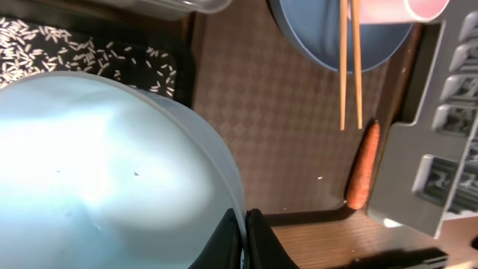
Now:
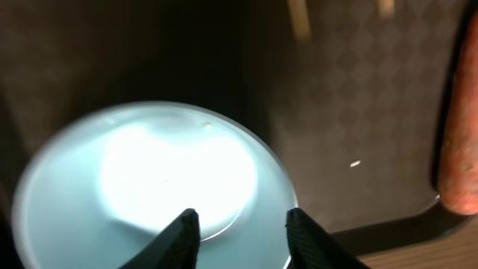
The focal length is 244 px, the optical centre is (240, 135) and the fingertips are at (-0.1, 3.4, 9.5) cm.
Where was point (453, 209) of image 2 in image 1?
[350, 206]
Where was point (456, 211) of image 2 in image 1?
[352, 207]
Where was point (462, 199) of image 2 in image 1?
[355, 201]
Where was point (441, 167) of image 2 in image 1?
[349, 186]
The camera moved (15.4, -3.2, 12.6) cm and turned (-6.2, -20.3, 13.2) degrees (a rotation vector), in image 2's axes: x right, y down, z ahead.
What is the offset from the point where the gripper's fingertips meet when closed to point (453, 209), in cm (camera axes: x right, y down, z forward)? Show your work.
Match in image 1: (350, 206)
Lens distortion: small
Corrected for the turn = (350, 206) rotated by (6.2, 20.3, -13.2) degrees = (491, 149)
Disparity in y = 149 - 209 = -60 px
Pixels from centre = 149 - 135 = 14 px
Depth = (focal length * move down - pixels from centre * move ahead) / disparity = (244 * (-3.2) - 14 * 12.6) / (-60) = (-780.8 - 176.4) / (-60) = -957.2 / (-60) = 16.0 cm
Right of the camera ≈ 14.2 cm
Down from the camera ≈ 4.9 cm
Offset = (right, down, depth) - fingertips = (14.2, 4.9, 16.0) - (-0.1, 3.4, 9.5) = (14.3, 1.5, 6.5) cm
If I closed now, would that point be between the fingertips? no
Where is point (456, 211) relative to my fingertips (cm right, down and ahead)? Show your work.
Match in image 1: (352, 207)
Lens distortion: small
Corrected for the turn = (352, 207) rotated by (6.2, 20.3, -13.2) degrees = (494, 150)
Disparity in y = 150 - 211 = -61 px
Pixels from centre = 150 - 135 = 15 px
Depth = (focal length * move down - pixels from centre * move ahead) / disparity = (244 * (-3.2) - 15 * 12.6) / (-61) = (-780.8 - 189) / (-61) = -969.8 / (-61) = 15.9 cm
Right of the camera ≈ 14.3 cm
Down from the camera ≈ 5.0 cm
Offset = (right, down, depth) - fingertips = (14.3, 5.0, 15.9) - (-0.1, 3.4, 9.5) = (14.4, 1.6, 6.4) cm
If I closed now, would that point be between the fingertips? no
